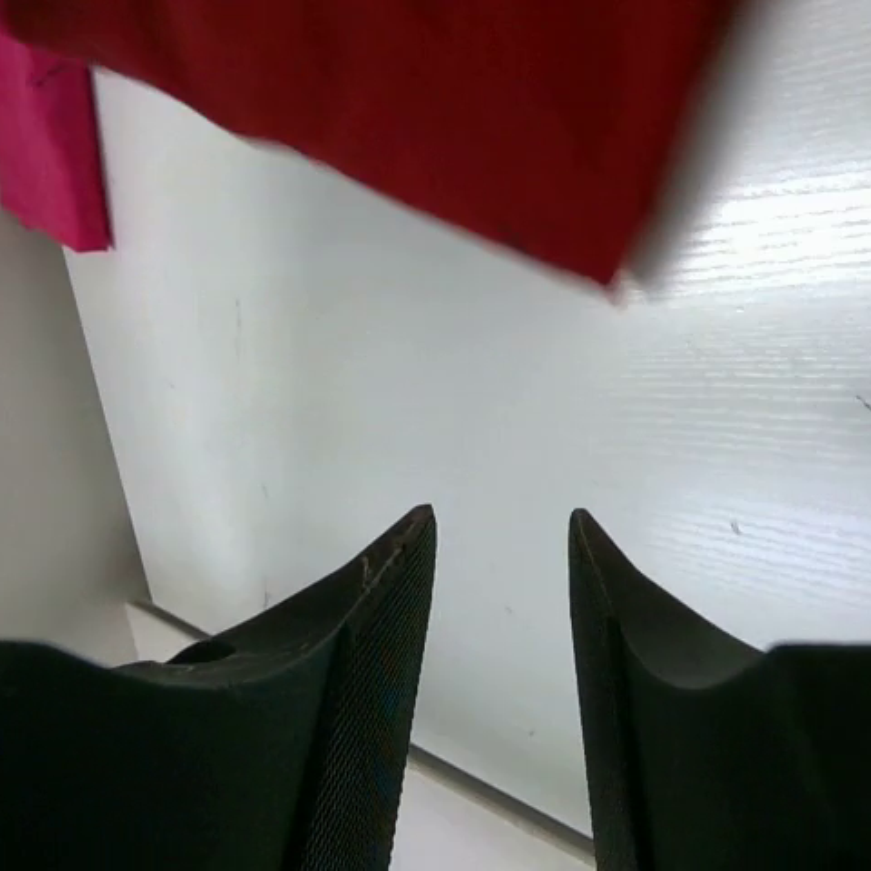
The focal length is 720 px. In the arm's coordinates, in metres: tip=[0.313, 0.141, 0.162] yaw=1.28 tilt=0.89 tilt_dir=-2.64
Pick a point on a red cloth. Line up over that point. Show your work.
Red cloth: at (518, 118)
Spot straight below the gripper: (787, 396)
Error right in the image: about -0.111 m
Error up in the image: about 0.098 m
Image right, in the arm's axes = (cos(yaw), sin(yaw)) = (cos(1.28), sin(1.28)) = (0.287, 0.958)
Image up, in the arm's axes = (-sin(yaw), cos(yaw)) = (-0.958, 0.287)
Move = error right * image right + error up * image up = -0.111 * (0.287, 0.958) + 0.098 * (-0.958, 0.287) = (-0.126, -0.078) m
Goal = tip + move = (0.313, 0.141) + (-0.126, -0.078) = (0.187, 0.063) m
Length of the move = sqrt((-0.126)^2 + (-0.078)^2) = 0.148 m
Lined up to begin with (within 0.02 m)? 0.148 >= 0.02, so no
